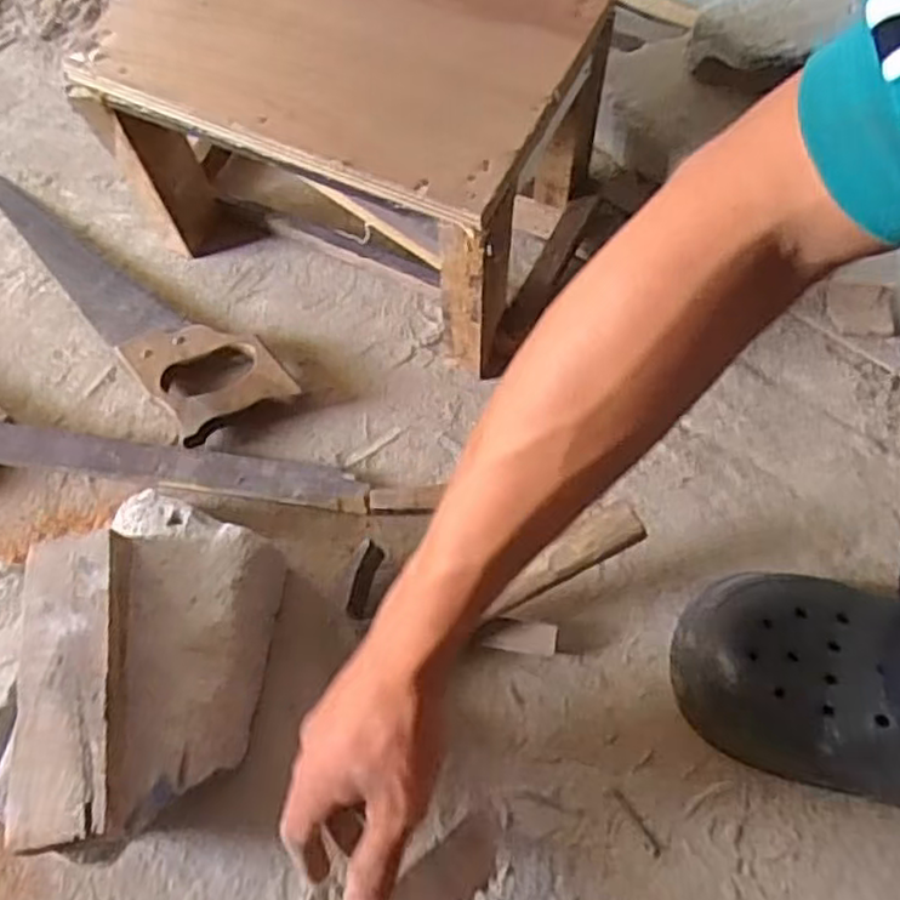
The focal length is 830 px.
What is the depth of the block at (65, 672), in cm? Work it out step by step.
Edges: (80, 534), (52, 851)
Actual span: about 18.5 cm
Apparent span = sqrt((80 - 52)^2 + (851 - 534)^2) = 318 px
Depth = focal length * actual span / apparent span = 830 * 18.5 / 318 = 48.3 cm
